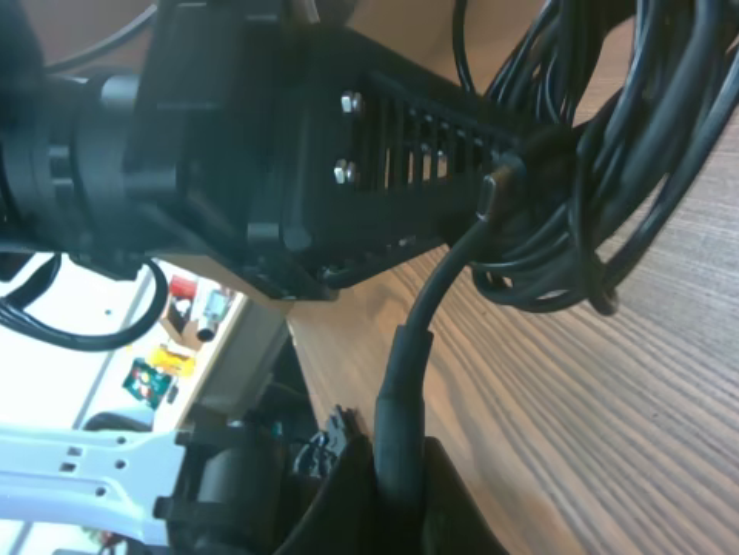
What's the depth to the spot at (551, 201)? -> 12.6 cm
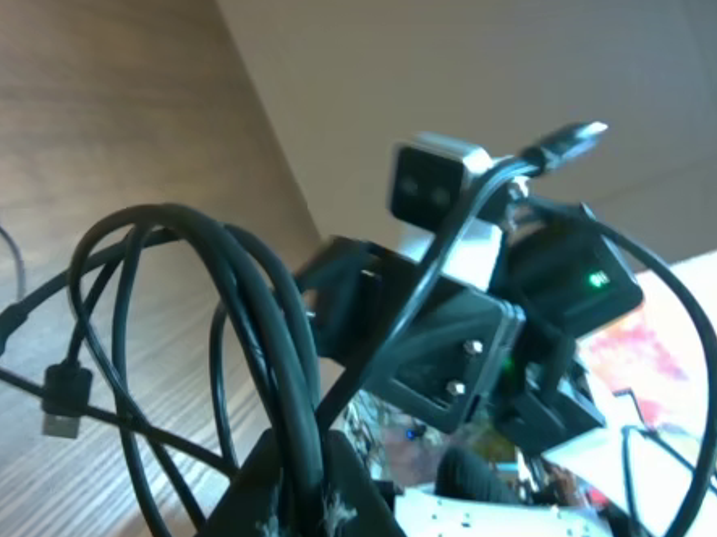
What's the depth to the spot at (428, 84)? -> 87.2 cm
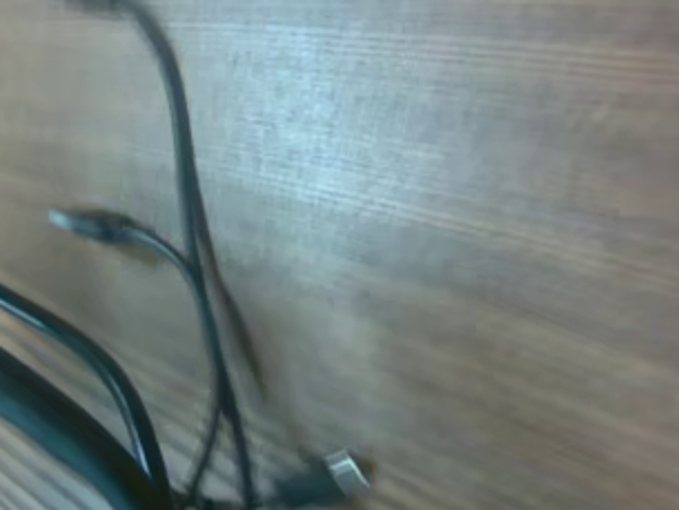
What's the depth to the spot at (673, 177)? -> 16.6 cm
